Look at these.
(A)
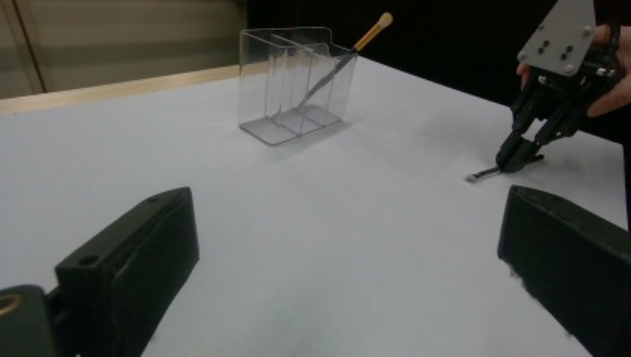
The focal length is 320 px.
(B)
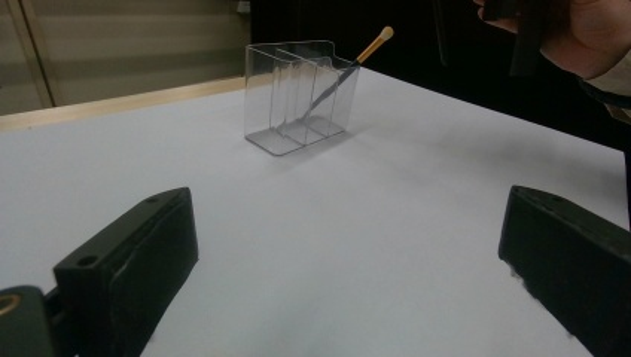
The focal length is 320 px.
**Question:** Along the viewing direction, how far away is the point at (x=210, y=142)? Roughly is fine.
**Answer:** 35 cm

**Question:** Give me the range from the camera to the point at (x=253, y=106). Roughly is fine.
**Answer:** 34 cm

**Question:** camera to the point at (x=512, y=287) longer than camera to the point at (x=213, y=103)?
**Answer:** Nope

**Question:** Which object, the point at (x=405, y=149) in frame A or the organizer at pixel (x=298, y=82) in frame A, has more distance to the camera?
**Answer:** The point at (x=405, y=149) in frame A

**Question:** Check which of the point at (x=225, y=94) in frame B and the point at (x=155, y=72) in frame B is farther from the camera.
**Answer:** The point at (x=155, y=72) in frame B

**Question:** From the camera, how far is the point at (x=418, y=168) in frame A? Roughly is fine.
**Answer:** 35 cm

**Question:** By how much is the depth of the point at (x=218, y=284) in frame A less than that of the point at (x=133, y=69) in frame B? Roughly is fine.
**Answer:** 123 cm

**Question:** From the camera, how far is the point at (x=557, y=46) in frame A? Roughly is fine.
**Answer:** 30 cm

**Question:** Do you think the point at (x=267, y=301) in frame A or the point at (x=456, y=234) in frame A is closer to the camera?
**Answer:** The point at (x=267, y=301) in frame A

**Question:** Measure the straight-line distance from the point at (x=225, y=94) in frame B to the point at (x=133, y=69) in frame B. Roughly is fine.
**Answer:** 122 cm

